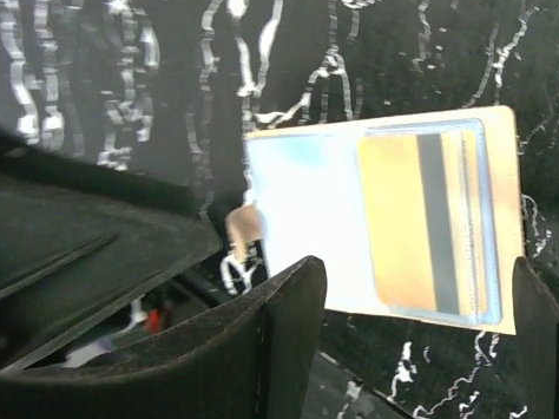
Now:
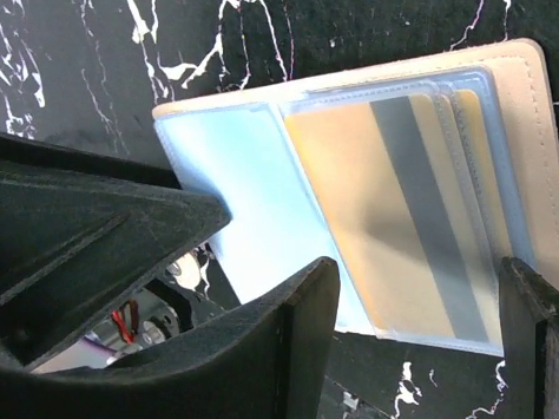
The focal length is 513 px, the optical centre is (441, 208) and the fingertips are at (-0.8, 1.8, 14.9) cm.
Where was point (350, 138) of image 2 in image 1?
[397, 158]
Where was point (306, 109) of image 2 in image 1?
[373, 135]
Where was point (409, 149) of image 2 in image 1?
[434, 166]
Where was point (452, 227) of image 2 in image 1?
[450, 223]
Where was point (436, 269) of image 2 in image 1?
[434, 255]
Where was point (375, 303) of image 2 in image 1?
[386, 286]
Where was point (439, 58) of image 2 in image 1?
[457, 112]
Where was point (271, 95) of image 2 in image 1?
[344, 128]
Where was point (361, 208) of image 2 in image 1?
[392, 209]
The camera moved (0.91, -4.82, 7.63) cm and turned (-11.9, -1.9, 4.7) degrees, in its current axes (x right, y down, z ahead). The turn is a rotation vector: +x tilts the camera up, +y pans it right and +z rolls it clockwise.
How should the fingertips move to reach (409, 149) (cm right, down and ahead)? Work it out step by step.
In image 1: (434, 166)
Lens distortion: small
Corrected for the turn = (434, 166) rotated by (11.9, 1.9, -4.7) degrees = (443, 55)
Disparity in y = 55 - 149 = -94 px
Pixels from centre = 55 - 208 = -153 px
Depth = (focal length * move down - pixels from centre * move ahead) / disparity = (513 * (-4.82) - (-153) * 7.63) / (-94) = (-2472.66 - (-1167.39)) / (-94) = -1305.27 / (-94) = 13.9 cm
Right of the camera = (x - centre x) * depth / focal length = (409 - 441) * 13.9 / 513 = -0.9 cm
Down from the camera = (y - centre y) * depth / focal length = (149 - 208) * 13.9 / 513 = -1.6 cm
From the fingertips = (right, down, depth) - fingertips = (-0.9, -1.6, 13.9) - (-0.8, 1.8, 14.9) = (-0.1, -3.4, -1.0) cm
If I closed now, would that point be between the fingertips? no
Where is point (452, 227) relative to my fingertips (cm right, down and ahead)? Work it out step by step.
In image 1: (450, 223)
Lens distortion: small
Corrected for the turn = (450, 223) rotated by (11.9, 1.9, -4.7) degrees = (464, 114)
Disparity in y = 114 - 227 = -113 px
Pixels from centre = 114 - 208 = -94 px
Depth = (focal length * move down - pixels from centre * move ahead) / disparity = (513 * (-4.82) - (-94) * 7.63) / (-113) = (-2472.66 - (-717.22)) / (-113) = -1755.44 / (-113) = 15.5 cm
Right of the camera = (x - centre x) * depth / focal length = (452 - 441) * 15.5 / 513 = 0.3 cm
Down from the camera = (y - centre y) * depth / focal length = (227 - 208) * 15.5 / 513 = 0.6 cm
From the fingertips = (right, down, depth) - fingertips = (0.3, 0.6, 15.5) - (-0.8, 1.8, 14.9) = (1.1, -1.2, 0.6) cm
If I closed now, would that point be between the fingertips? maybe
